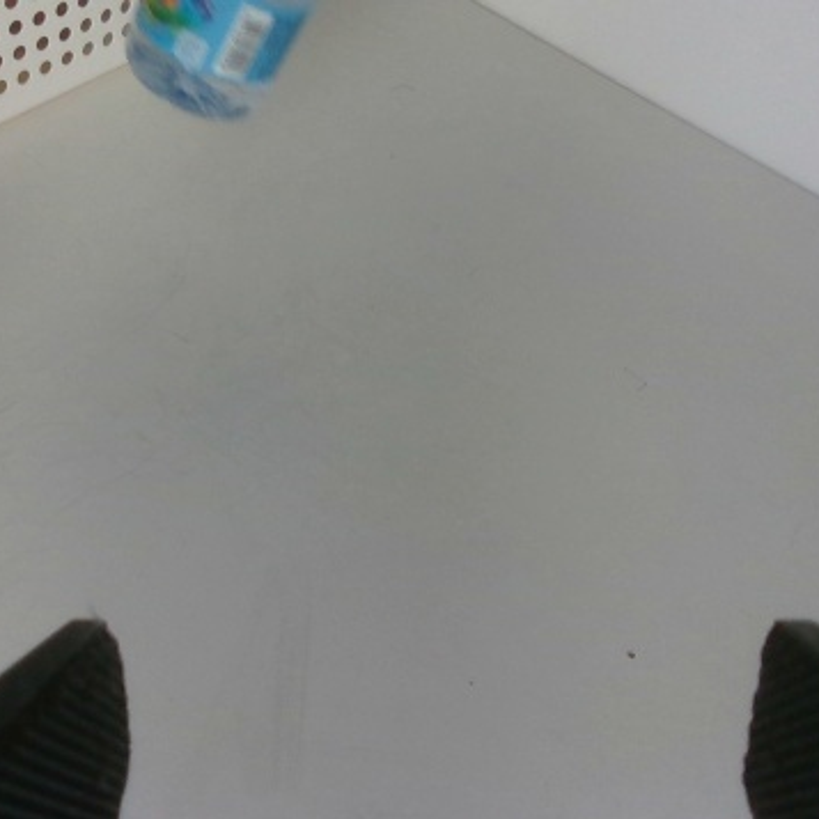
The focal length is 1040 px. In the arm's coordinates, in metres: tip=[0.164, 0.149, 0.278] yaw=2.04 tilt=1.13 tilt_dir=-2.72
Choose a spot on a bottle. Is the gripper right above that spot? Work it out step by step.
Bottle: at (214, 47)
Spot straight below the gripper: below the picture
Gap right in the picture: about -0.069 m
Gap up in the picture: about 0.326 m
Picture right, in the arm's axes = (cos(yaw), sin(yaw)) = (cos(2.04), sin(2.04)) = (-0.452, 0.892)
Picture up, in the arm's axes = (-sin(yaw), cos(yaw)) = (-0.892, -0.452)
Move = gap right * picture right + gap up * picture up = -0.069 * (-0.452, 0.892) + 0.326 * (-0.892, -0.452) = (-0.260, -0.209) m
Goal = tip + move = (0.164, 0.149) + (-0.260, -0.209) = (-0.096, -0.060) m
Distance to move = sqrt((-0.260)^2 + (-0.209)^2) = 0.334 m
Lined up (within 0.02 m)? 0.334 >= 0.02, so no
